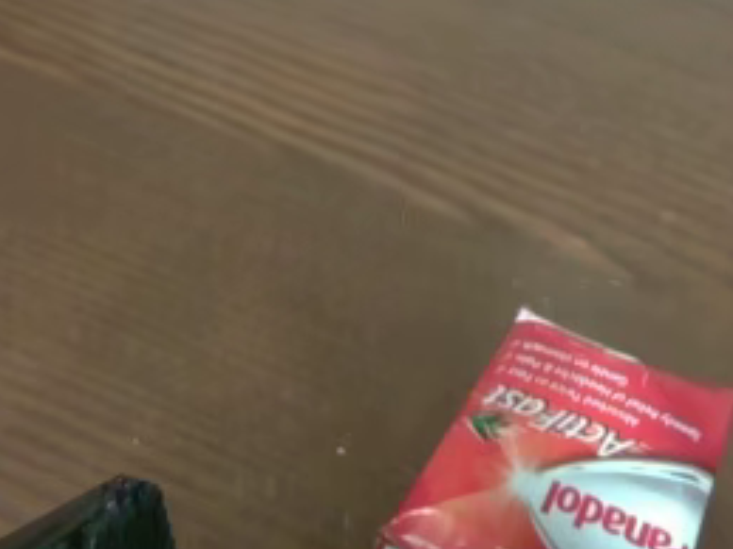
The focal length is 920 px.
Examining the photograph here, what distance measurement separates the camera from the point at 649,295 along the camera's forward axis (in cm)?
31.7

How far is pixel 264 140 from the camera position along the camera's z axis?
362 mm

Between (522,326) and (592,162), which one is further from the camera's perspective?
(592,162)

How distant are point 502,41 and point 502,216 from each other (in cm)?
11.7

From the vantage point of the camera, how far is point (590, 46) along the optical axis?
16.53 inches

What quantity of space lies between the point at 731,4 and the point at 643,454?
1.051 ft

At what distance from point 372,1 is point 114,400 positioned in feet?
0.76

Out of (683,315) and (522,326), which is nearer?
(522,326)

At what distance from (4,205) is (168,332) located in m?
0.08

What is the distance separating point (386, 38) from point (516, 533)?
0.26m

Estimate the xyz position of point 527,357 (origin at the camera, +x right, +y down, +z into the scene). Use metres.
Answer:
(0.045, 0.023, 0.253)

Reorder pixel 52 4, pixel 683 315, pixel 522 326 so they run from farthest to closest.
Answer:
pixel 52 4, pixel 683 315, pixel 522 326

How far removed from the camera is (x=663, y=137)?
378 mm

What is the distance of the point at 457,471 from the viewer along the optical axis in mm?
232

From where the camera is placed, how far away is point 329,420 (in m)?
0.28

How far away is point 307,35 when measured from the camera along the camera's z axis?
411mm

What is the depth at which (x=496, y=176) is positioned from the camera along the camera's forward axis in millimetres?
355

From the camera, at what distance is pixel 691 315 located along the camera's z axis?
31.0 cm

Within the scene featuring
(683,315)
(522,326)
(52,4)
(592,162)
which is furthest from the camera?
(52,4)

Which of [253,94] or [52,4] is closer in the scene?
[253,94]

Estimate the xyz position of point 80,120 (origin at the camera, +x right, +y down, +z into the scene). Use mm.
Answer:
(-101, -57, 364)

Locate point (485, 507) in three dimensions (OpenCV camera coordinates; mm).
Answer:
(29, 56, 225)

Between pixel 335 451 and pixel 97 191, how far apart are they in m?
0.13
